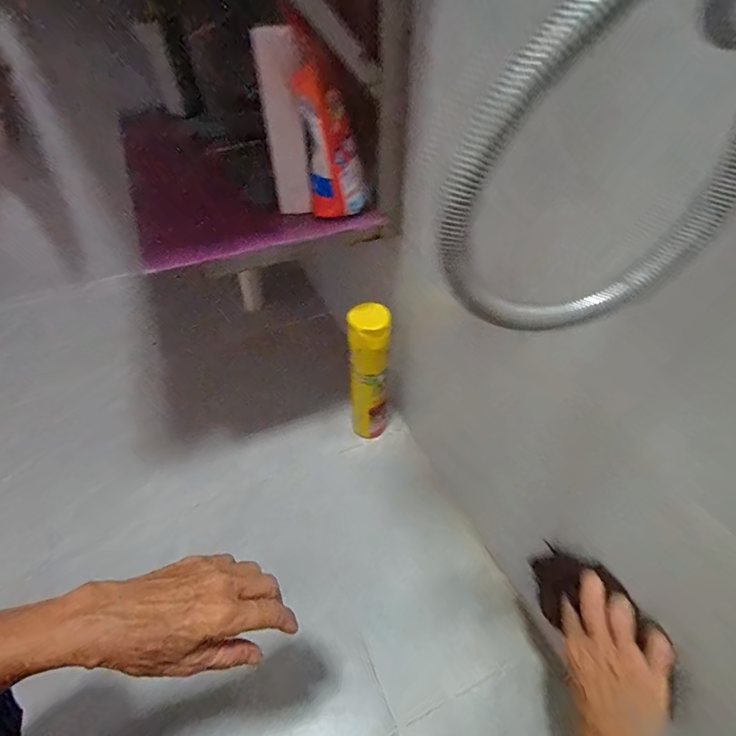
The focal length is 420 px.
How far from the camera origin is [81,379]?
96.2 cm

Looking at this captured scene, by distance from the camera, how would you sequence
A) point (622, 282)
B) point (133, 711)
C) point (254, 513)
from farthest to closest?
point (254, 513)
point (133, 711)
point (622, 282)

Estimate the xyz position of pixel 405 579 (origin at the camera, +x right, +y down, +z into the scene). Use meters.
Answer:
(0.057, 0.319, 0.641)

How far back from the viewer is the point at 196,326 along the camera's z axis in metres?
1.01

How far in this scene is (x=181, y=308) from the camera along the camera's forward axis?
0.97 metres

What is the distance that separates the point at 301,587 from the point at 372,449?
10.30 inches

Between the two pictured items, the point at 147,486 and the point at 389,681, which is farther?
the point at 147,486

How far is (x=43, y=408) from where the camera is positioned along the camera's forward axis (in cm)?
94.1

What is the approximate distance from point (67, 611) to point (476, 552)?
554mm

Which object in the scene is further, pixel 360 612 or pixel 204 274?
pixel 204 274

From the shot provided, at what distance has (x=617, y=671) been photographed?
369mm

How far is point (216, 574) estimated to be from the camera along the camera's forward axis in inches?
12.27

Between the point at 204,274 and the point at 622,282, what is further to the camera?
the point at 204,274

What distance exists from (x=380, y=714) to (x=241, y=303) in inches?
32.49

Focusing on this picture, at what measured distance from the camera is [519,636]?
58.1cm

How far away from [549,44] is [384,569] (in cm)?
66.3

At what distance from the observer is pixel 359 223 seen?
1.837 ft

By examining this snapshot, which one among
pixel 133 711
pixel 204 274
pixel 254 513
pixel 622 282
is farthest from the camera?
pixel 204 274

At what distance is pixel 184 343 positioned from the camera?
1018 mm

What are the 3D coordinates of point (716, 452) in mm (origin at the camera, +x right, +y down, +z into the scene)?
(424, 103, 517)

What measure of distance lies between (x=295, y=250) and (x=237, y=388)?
38.2 centimetres

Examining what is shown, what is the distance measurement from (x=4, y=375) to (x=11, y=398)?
0.06 meters

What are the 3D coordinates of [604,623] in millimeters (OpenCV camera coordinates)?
(221, 238, 395)
